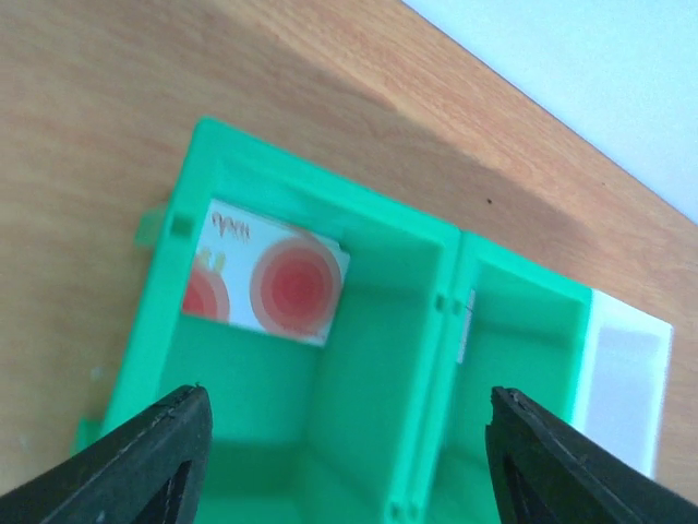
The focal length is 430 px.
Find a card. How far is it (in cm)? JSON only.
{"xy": [267, 275], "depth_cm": 21.7}
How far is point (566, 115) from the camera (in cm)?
36.0
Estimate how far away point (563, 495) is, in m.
0.067
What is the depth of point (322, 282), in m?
0.234
